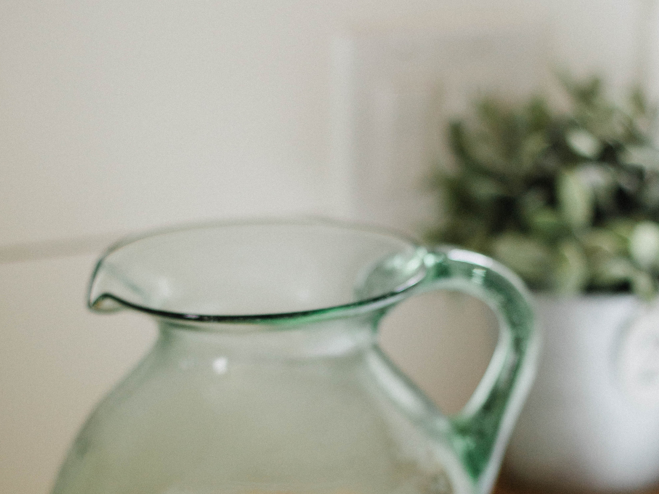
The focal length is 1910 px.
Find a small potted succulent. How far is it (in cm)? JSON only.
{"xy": [601, 268], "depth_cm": 96.9}
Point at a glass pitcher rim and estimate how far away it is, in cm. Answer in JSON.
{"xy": [264, 317], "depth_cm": 76.9}
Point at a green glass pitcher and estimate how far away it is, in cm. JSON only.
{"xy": [266, 486], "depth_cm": 81.6}
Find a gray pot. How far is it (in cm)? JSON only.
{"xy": [610, 391], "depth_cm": 100.3}
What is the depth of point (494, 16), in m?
1.049
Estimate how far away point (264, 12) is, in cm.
99.5
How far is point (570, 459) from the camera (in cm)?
102.7
